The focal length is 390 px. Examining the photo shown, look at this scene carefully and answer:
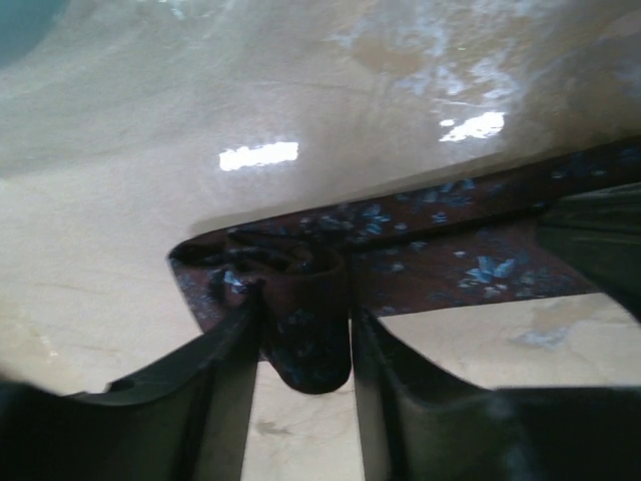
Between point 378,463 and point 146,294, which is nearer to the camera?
point 378,463

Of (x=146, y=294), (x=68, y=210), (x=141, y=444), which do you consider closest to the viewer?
(x=141, y=444)

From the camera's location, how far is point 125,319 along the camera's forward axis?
7.87 inches

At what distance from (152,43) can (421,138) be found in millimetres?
92

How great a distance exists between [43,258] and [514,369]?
22.8 cm

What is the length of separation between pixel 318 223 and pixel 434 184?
1.72 inches

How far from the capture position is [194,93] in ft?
0.43

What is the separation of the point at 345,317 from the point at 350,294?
0.02m

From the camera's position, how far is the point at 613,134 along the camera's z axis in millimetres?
119

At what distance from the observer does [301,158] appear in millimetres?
139

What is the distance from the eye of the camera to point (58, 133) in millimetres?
148

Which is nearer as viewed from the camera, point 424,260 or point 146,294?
point 424,260

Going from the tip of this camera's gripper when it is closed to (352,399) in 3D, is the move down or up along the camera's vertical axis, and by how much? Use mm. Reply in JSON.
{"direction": "down", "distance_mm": 59}

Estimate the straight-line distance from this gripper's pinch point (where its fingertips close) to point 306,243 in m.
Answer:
0.03

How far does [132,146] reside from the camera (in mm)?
146

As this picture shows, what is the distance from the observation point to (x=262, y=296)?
13.4cm

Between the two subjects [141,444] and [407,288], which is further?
[407,288]

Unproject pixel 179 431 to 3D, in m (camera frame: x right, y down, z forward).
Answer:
(-0.023, 0.030, 0.061)

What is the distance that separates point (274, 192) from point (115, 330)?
0.13 m

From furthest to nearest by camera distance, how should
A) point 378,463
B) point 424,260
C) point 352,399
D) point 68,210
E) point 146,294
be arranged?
point 352,399 → point 146,294 → point 68,210 → point 424,260 → point 378,463

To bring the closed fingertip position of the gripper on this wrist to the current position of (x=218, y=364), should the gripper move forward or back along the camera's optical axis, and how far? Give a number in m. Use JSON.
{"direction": "back", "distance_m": 0.062}

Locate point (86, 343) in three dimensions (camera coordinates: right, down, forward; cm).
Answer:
(-13.4, 5.6, 21.6)

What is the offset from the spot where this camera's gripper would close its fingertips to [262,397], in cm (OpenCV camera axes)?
(-2.8, 6.2, 7.1)

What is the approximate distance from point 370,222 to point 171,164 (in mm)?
78

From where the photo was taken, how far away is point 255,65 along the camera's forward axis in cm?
12.4

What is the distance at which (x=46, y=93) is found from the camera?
0.458ft

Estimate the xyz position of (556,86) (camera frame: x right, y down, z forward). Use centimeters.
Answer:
(6.8, -4.7, 11.5)
